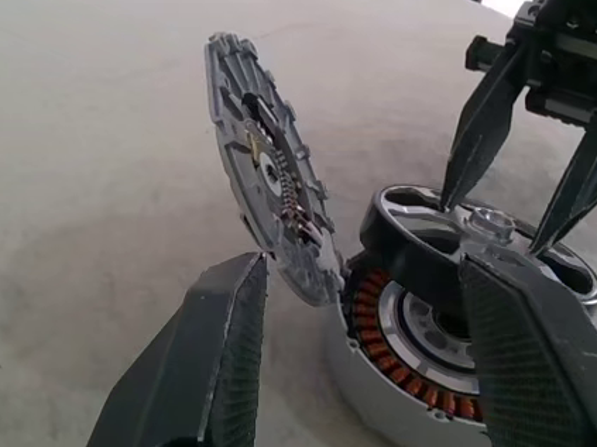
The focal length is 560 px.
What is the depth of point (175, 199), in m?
0.248
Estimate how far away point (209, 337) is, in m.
0.072
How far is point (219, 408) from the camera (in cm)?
6.6
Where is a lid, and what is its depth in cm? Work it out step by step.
Position in the image: (280, 193)
Edge pixels: (222, 33), (320, 304)
Size in the image = sqrt((320 - 222)^2 + (304 - 33)^2) = 288 px
Actual size ≈ 7.8 cm
Distance from the camera = focal length * actual size / size in the image = 560 * 7.8 / 288 = 15.2 cm
